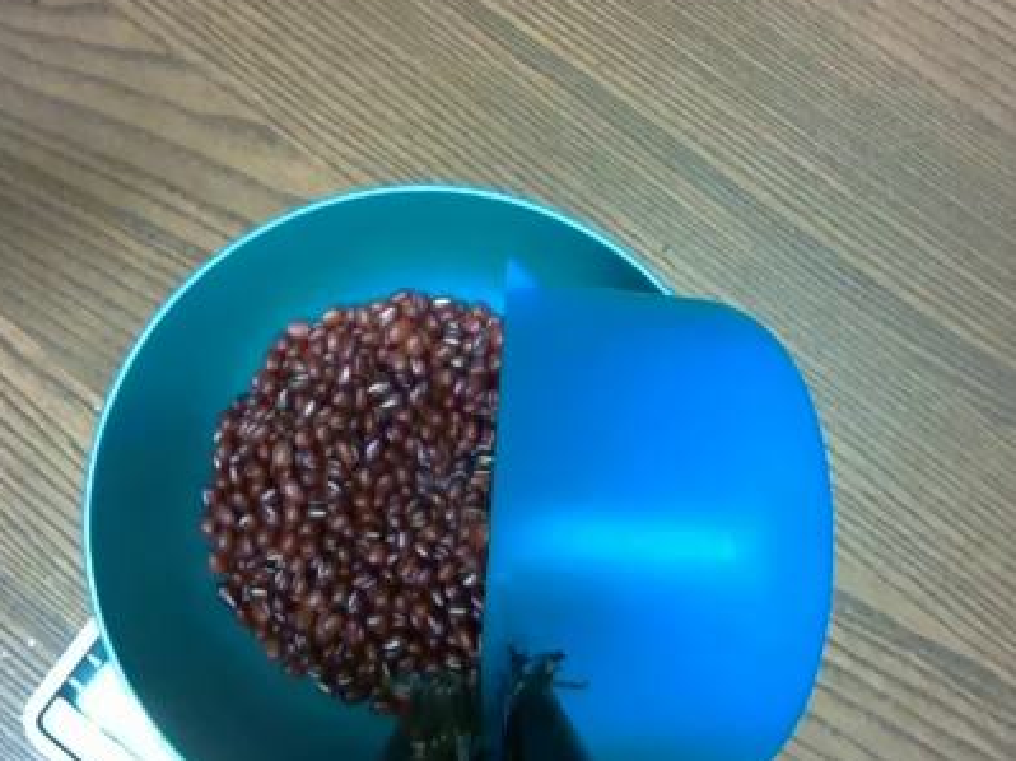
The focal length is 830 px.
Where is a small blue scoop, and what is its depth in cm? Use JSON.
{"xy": [660, 525], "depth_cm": 10.1}
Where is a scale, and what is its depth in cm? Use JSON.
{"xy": [90, 729], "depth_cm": 28.0}
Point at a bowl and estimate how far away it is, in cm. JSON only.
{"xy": [283, 749], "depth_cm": 22.3}
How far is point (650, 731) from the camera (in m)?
0.104
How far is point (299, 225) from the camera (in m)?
0.211
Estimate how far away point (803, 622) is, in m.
0.104
